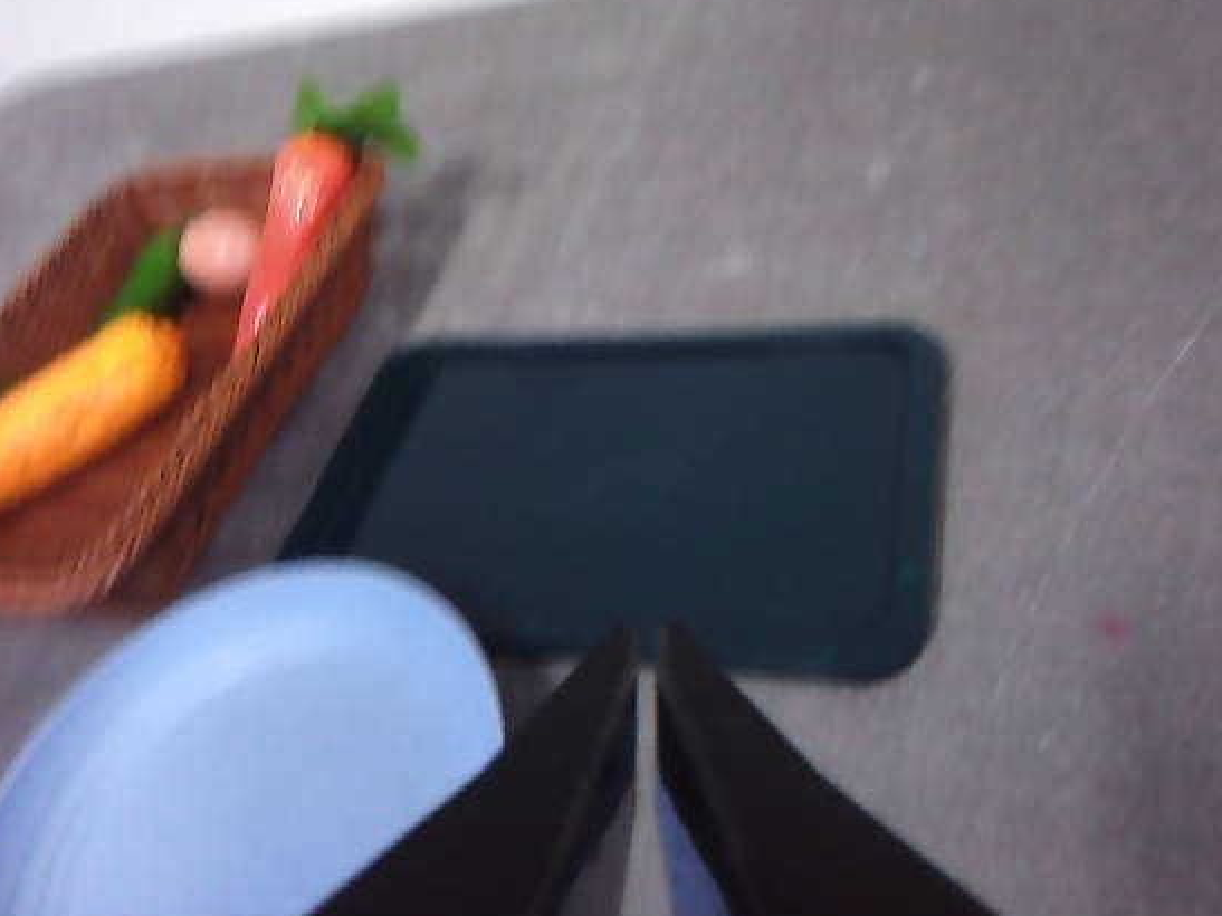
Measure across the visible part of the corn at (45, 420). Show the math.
Actual size ≈ 5.0 cm
Edge pixels: (20, 383), (79, 470)
Apparent size = √((79 - 20)² + (470 - 383)²) = 105 px
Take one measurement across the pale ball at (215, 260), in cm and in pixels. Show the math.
Actual size ≈ 4.8 cm
Edge pixels: (208, 294), (226, 209)
Apparent size = √((226 - 208)² + (294 - 209)²) = 87 px
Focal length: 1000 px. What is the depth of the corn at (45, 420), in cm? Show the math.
Distance from the camera = focal length · actual size / apparent size = 1000 · 5.0 / 105 = 47.6 cm
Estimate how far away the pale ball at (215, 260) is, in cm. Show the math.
Distance from the camera = focal length · actual size / apparent size = 1000 · 4.8 / 87 = 55.2 cm
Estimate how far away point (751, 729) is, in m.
0.092
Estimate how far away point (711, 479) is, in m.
0.398
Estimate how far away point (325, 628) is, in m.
0.394
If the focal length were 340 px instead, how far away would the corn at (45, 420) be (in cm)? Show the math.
Distance from the camera = focal length · actual size / apparent size = 340 · 5.0 / 105 = 16.2 cm
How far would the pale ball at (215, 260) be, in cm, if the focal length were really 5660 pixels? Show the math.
Distance from the camera = focal length · actual size / apparent size = 5660 · 4.8 / 87 = 312.3 cm
